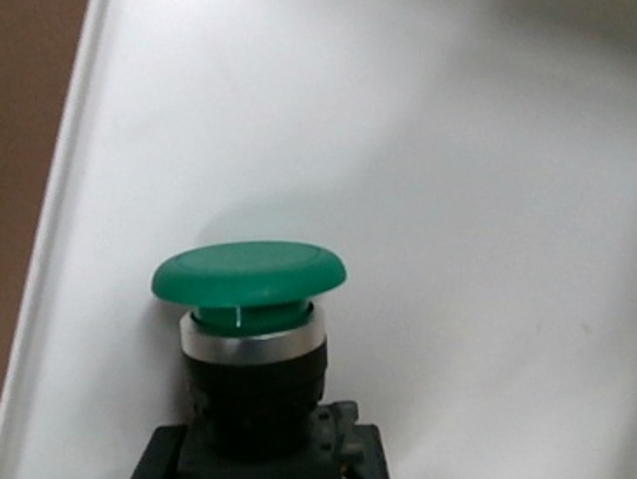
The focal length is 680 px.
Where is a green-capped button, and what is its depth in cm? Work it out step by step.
Location: (249, 288)
Edge pixels: (152, 288), (333, 288)
Size in pixels = 333 - 152 = 181 px
Physical size ≈ 3.6 cm
Depth = focal length · physical size / size in pixels = 680 · 3.6 / 181 = 13.5 cm
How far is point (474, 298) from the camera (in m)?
0.170
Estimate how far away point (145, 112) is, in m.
0.154
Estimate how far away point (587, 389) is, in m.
0.176
